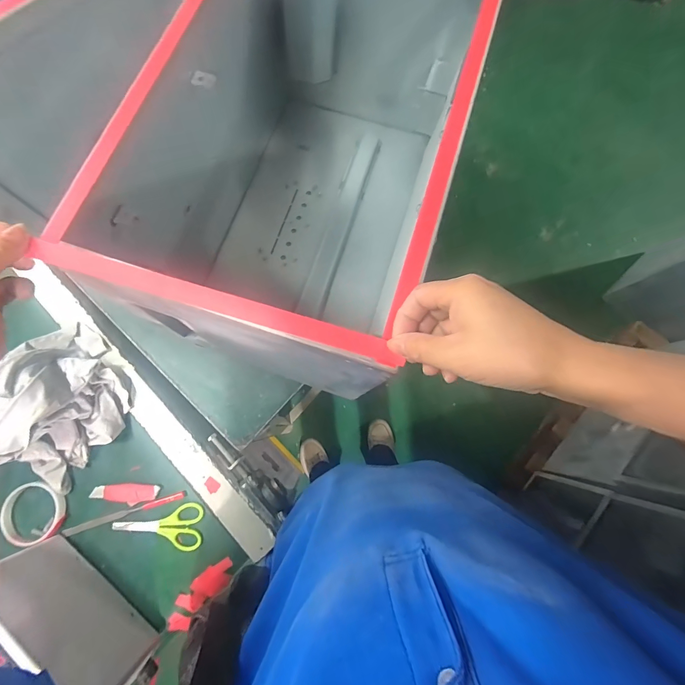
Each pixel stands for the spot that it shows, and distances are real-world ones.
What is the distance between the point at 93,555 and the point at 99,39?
2.219 feet

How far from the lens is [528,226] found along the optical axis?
1.509 m

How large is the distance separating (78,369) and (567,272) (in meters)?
1.685

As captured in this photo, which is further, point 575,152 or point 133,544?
point 575,152

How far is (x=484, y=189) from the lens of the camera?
154.2cm

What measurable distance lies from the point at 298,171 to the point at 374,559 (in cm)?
64.0

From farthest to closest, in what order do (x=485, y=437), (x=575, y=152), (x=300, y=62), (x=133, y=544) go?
1. (x=575, y=152)
2. (x=485, y=437)
3. (x=300, y=62)
4. (x=133, y=544)

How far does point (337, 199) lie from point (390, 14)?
275 mm

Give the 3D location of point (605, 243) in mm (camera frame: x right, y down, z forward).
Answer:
(1023, -396, 1448)

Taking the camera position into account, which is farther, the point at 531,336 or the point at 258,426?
the point at 258,426

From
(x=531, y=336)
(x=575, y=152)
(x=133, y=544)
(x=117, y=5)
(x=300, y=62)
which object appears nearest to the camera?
(x=531, y=336)

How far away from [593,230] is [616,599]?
5.223 feet

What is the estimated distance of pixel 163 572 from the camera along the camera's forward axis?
48.9cm

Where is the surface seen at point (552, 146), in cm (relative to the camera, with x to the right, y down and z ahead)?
(84.4, -80.6, 146.9)

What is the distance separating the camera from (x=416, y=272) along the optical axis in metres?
0.285

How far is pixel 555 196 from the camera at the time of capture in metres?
1.464

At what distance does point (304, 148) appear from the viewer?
0.676 meters

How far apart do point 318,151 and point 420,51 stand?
0.231 metres

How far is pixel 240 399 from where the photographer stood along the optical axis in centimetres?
55.6

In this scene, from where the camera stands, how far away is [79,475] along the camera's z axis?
507 mm

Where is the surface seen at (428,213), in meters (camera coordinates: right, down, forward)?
(0.071, -0.110, 0.298)

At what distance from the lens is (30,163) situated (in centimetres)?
42.5

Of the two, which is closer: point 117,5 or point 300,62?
point 117,5
